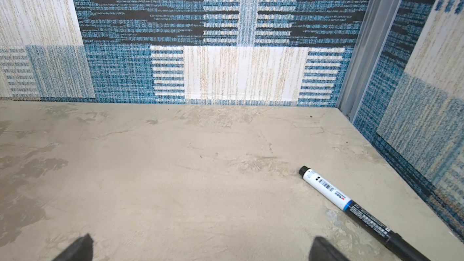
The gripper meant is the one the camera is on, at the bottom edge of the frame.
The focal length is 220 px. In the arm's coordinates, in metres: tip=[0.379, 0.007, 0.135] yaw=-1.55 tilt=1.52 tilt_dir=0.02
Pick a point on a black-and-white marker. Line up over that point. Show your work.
Black-and-white marker: pixel (367, 218)
Going straight down, the gripper lands: below the picture
Offset right in the picture ≈ 0.178 m
Offset up in the picture ≈ 0.100 m
Picture right, in the arm's axes = (cos(yaw), sin(yaw)) = (cos(-1.55), sin(-1.55)) = (0.021, -1.000)
Picture up, in the arm's axes = (-sin(yaw), cos(yaw)) = (1.000, 0.021)
Move = offset right × picture right + offset up × picture up = 0.178 × (0.021, -1.000) + 0.100 × (1.000, 0.021) = (0.104, -0.176) m
Target = tip + move = (0.379, 0.007) + (0.104, -0.176) = (0.483, -0.169) m
Distance to move = √(0.104² + (-0.176)²) = 0.204 m
Lined up already (within 0.02 m)? 0.204 ≥ 0.02, so no
